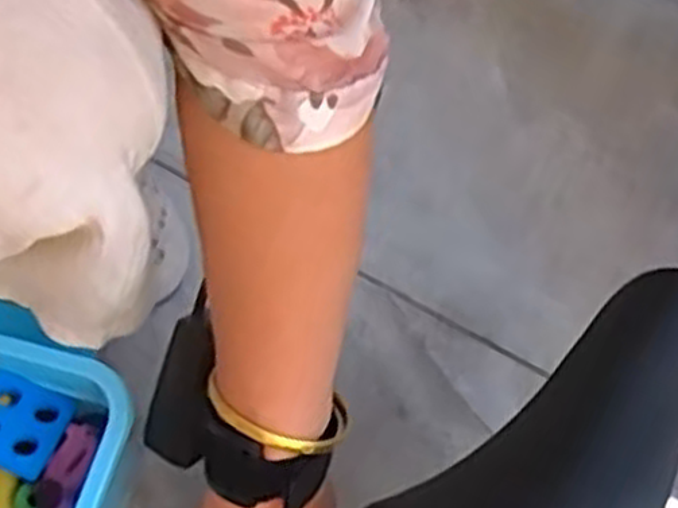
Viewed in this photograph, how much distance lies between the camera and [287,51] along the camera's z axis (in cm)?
30.0

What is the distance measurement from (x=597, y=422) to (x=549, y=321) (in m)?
0.184

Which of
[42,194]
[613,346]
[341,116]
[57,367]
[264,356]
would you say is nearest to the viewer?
[42,194]

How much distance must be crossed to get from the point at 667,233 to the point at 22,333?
0.374 meters

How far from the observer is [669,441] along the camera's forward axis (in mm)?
393

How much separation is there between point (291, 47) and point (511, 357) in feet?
1.044

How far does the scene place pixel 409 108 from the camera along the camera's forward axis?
2.094ft

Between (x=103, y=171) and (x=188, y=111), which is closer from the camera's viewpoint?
(x=103, y=171)

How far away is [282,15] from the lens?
0.296 meters

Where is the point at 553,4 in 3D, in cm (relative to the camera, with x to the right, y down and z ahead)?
(14.7, -17.1, 66.8)

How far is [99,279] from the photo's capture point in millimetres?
378

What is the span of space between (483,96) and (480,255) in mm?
109

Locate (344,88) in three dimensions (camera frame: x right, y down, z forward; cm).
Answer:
(0.2, -5.4, 31.9)

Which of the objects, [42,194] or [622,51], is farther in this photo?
[622,51]

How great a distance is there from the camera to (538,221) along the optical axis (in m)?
0.608

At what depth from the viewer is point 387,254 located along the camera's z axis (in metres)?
0.600

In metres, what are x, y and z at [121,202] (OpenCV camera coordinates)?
(-0.066, -0.016, 0.298)

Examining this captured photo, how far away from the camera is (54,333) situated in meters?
0.470

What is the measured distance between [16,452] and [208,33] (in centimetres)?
27.0

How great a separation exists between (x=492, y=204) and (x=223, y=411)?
10.71 inches

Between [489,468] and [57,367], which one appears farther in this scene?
[57,367]

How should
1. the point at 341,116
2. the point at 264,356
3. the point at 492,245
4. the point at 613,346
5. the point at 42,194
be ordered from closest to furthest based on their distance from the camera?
1. the point at 42,194
2. the point at 341,116
3. the point at 264,356
4. the point at 613,346
5. the point at 492,245

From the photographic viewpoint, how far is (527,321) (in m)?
0.580
